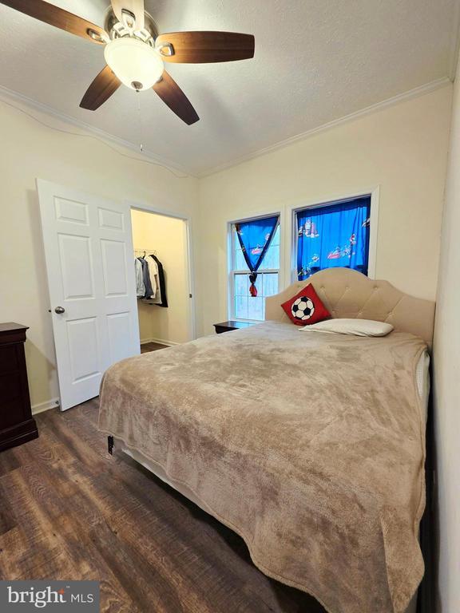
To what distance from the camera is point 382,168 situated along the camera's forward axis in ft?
7.76

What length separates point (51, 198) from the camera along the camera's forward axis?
226 cm

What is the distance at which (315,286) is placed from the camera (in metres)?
2.84

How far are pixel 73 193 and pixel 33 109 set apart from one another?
75 centimetres

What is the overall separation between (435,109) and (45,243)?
3611mm

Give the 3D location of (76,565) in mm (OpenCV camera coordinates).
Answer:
(-672, 1133, 1070)

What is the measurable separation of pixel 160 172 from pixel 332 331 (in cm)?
299

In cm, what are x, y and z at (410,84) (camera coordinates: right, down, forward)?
(152, -187, 206)

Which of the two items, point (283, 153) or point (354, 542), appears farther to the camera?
point (283, 153)

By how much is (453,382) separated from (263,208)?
2861mm

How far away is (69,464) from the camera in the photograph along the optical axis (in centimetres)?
169

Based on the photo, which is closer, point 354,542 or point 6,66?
point 354,542

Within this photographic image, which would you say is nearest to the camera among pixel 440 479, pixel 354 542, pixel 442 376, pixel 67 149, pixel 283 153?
pixel 354 542

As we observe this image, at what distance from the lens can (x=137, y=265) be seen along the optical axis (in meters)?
4.27

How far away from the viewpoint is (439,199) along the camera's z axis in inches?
83.9

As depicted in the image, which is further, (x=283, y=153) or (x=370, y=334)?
(x=283, y=153)

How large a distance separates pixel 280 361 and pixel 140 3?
6.84 ft

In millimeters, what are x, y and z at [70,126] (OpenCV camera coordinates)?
(-1610, -1820, 2475)

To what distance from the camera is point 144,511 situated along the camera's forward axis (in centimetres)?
133

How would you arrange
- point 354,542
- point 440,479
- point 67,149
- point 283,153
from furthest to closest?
1. point 283,153
2. point 67,149
3. point 440,479
4. point 354,542

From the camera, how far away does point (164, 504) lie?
137cm

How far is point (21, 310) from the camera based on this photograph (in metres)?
2.27

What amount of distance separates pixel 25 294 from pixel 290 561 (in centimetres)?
275
